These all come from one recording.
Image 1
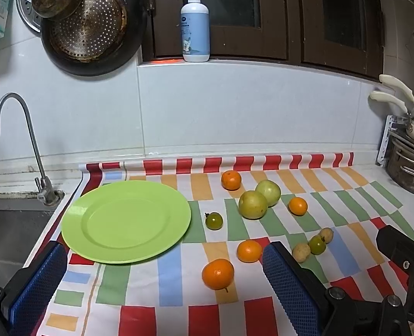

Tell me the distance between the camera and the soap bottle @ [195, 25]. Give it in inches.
16.9
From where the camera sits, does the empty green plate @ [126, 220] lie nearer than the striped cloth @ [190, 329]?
no
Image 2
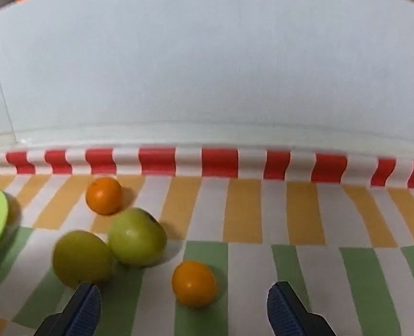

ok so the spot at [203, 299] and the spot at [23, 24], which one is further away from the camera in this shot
spot at [23, 24]
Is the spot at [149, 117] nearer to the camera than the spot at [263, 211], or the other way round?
spot at [263, 211]
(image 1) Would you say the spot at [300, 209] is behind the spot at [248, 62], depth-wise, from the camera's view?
no
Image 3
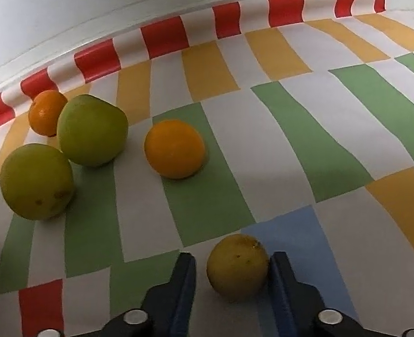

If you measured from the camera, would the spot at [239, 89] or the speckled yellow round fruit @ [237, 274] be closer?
speckled yellow round fruit @ [237, 274]
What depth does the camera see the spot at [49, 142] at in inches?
9.5
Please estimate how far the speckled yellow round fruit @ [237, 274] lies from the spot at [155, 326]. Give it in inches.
1.6
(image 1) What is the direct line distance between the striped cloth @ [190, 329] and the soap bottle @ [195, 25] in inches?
20.5
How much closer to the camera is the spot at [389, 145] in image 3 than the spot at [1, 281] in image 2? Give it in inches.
2.2
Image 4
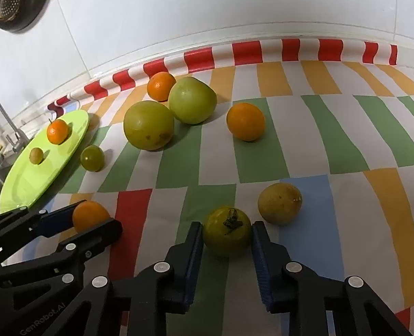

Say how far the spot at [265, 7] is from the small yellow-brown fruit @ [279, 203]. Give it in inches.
11.6
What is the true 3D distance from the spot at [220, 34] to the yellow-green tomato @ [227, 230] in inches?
11.8
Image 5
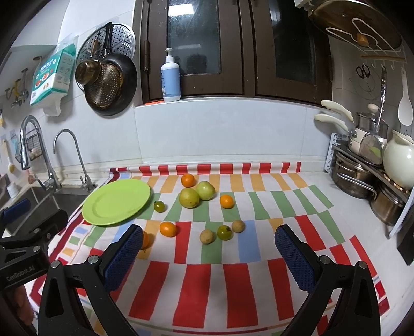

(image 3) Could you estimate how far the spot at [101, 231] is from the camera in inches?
6.3
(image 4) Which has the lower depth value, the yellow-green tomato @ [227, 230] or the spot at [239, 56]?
yellow-green tomato @ [227, 230]
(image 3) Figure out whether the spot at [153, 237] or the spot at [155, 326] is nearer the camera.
spot at [155, 326]
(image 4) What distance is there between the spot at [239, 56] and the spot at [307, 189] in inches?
9.4
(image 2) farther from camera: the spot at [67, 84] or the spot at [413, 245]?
spot at [67, 84]
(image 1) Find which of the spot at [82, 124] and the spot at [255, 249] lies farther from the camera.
spot at [82, 124]
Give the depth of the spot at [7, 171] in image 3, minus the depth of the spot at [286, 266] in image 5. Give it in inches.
-2.9
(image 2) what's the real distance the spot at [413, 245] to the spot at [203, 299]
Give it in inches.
9.1
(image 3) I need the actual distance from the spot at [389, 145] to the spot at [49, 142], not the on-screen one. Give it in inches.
10.5
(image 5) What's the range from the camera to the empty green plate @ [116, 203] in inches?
15.7
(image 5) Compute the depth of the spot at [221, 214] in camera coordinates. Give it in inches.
14.5
